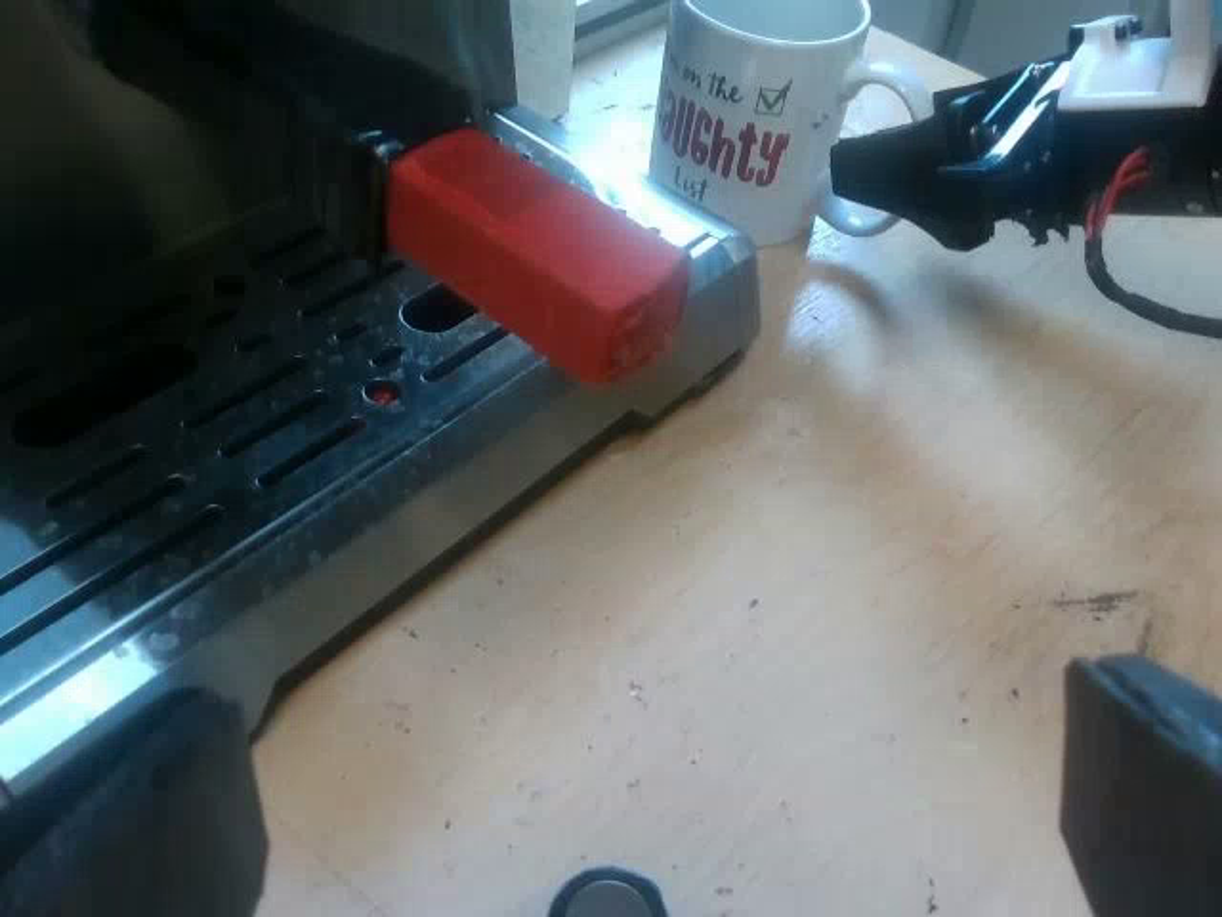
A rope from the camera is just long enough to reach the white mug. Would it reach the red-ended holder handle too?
Yes
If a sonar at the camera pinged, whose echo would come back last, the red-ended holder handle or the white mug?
The white mug
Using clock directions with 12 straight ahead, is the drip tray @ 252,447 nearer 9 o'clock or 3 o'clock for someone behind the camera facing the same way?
9 o'clock
